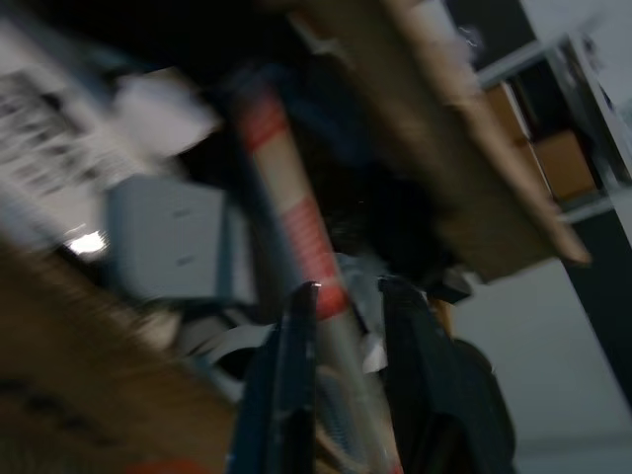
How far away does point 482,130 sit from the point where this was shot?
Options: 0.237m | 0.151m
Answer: 0.151m
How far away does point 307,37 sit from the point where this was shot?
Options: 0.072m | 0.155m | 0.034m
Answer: 0.155m
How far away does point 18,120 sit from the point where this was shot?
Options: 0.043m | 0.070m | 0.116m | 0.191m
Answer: 0.116m
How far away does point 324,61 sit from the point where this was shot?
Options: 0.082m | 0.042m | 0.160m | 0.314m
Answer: 0.160m
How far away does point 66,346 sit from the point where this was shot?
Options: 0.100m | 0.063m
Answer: 0.100m
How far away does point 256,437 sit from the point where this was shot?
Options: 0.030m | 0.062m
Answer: 0.062m
